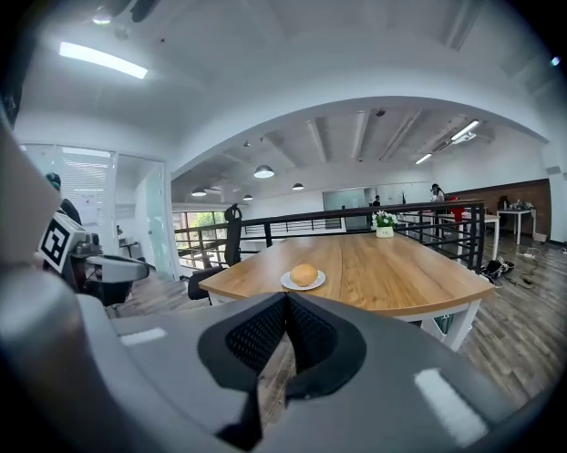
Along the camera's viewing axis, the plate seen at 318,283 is 0.411 m out.
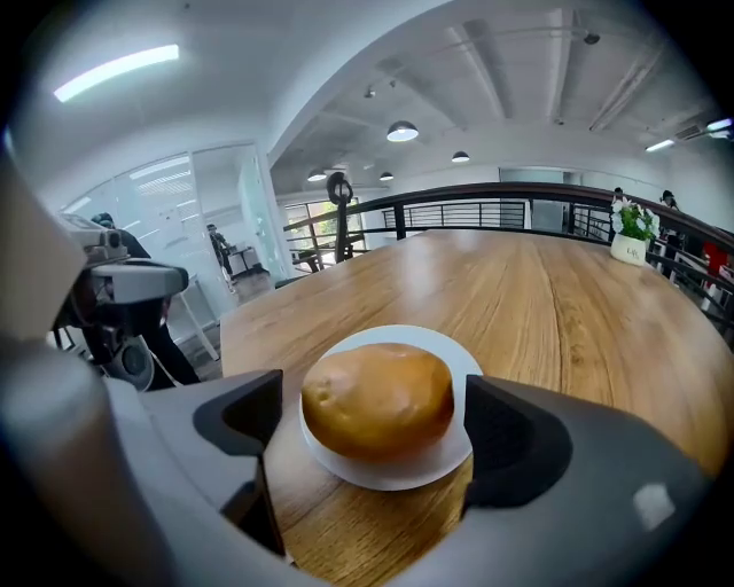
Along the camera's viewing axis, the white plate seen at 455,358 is 0.141 m out.
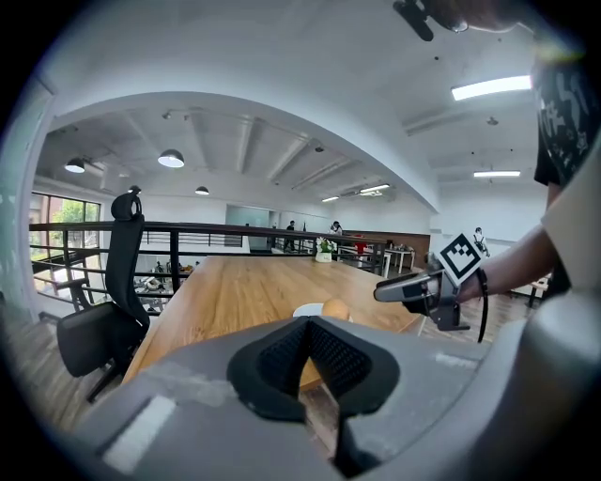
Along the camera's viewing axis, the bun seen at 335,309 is 0.297 m out.
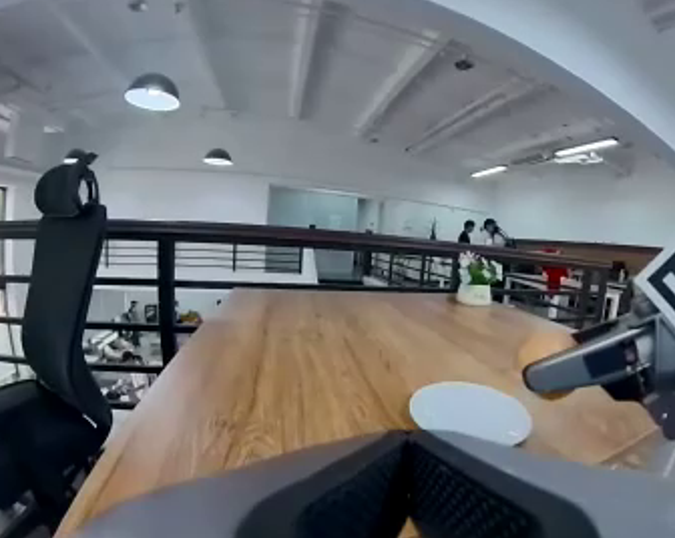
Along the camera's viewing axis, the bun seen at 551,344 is 0.234 m out.
